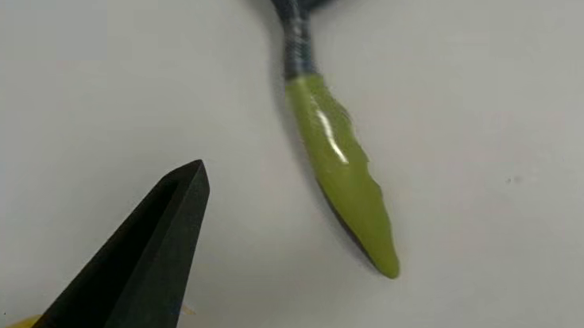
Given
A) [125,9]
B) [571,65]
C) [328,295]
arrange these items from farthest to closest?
[125,9], [328,295], [571,65]

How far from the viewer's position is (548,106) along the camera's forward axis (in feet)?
0.841

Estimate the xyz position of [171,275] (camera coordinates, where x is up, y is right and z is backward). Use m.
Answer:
(-0.021, -0.022, -0.099)

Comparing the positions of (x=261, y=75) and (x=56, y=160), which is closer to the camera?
(x=261, y=75)

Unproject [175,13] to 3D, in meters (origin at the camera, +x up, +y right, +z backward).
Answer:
(0.086, -0.065, -0.315)

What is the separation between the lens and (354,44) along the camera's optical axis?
28.6 centimetres

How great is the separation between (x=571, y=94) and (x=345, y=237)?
0.144 m

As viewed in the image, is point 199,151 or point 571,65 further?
point 199,151

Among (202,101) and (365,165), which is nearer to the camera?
(365,165)

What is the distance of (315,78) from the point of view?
0.872 ft

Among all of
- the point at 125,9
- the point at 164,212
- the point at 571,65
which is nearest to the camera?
the point at 164,212

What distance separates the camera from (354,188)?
0.849 feet

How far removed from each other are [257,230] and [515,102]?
16.0cm

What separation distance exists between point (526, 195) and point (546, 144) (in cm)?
2.9

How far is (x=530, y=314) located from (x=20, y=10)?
348mm

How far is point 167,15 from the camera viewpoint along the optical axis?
0.317m

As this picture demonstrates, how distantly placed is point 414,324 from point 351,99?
0.130 metres

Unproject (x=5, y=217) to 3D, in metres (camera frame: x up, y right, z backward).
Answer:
(-0.034, -0.176, -0.345)

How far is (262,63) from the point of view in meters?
0.300

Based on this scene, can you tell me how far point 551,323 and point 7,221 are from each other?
330 millimetres

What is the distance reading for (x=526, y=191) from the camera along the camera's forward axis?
0.259 meters

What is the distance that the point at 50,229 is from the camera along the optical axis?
1.103 feet

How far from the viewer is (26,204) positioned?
0.341m
